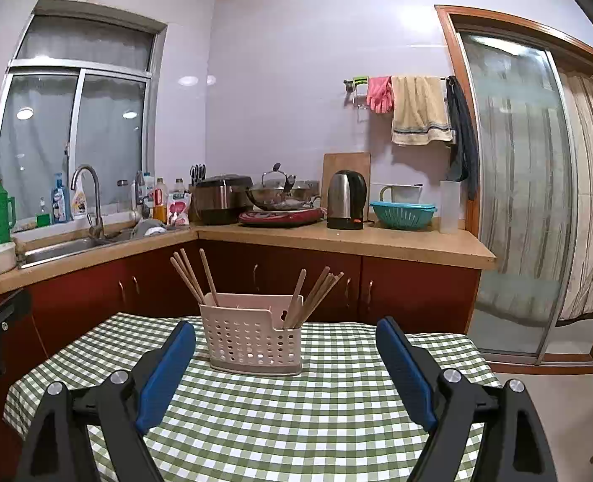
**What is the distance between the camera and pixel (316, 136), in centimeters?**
Roughly 135.8 centimeters from the viewpoint.

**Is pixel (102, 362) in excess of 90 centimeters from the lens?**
Nope

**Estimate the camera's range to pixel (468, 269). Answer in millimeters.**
Depth: 613 millimeters.

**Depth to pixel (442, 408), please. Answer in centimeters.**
Its depth is about 6.0 centimeters.

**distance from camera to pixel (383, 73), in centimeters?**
It's roughly 110.5 centimeters from the lens.

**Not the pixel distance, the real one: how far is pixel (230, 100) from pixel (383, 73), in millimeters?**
1053 millimeters

